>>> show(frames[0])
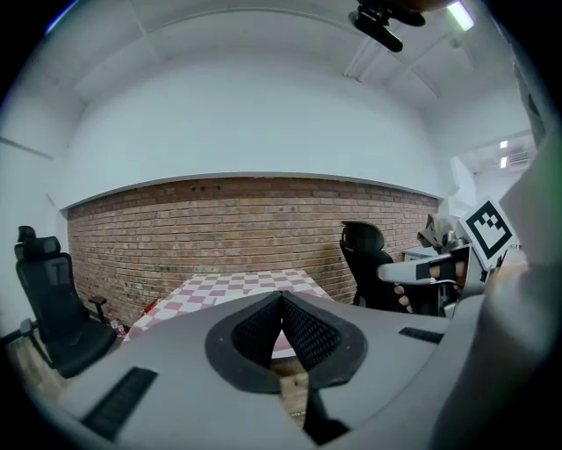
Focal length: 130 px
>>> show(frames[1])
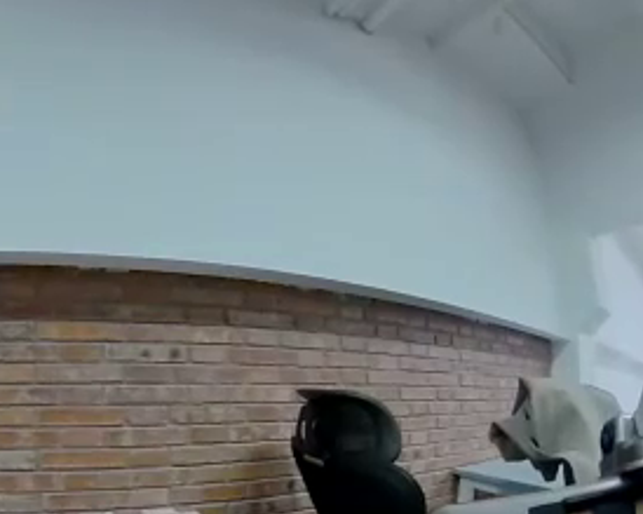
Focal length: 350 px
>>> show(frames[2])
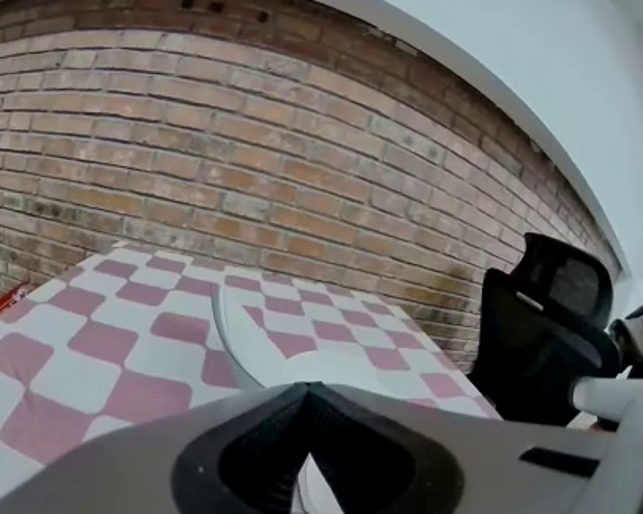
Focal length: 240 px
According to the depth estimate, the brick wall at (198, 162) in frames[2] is 49.7 centimetres from the camera.
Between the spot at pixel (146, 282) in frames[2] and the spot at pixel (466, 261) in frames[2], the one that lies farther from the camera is the spot at pixel (466, 261) in frames[2].
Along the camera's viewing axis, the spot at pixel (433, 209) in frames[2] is 67.6 centimetres out.
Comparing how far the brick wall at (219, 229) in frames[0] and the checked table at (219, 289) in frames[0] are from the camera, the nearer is the checked table.
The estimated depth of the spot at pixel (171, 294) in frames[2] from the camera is 37.5 centimetres.
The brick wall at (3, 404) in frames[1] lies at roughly 57.0 centimetres from the camera.
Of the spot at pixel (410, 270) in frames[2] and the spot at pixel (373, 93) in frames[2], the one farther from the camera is the spot at pixel (410, 270) in frames[2].
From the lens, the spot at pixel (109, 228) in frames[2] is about 48.2 centimetres away.
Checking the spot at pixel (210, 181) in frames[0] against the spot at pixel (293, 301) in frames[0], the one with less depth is the spot at pixel (293, 301) in frames[0].
